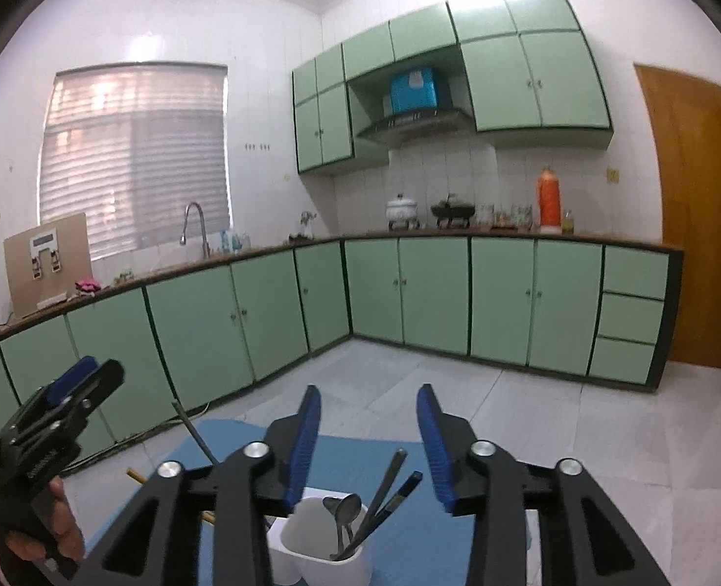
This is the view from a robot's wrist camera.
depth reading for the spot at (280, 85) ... 2.19 m.
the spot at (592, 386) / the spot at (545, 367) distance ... 0.32 m.
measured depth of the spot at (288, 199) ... 2.43 m.
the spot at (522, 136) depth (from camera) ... 1.42 m.
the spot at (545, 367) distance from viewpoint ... 1.41 m.
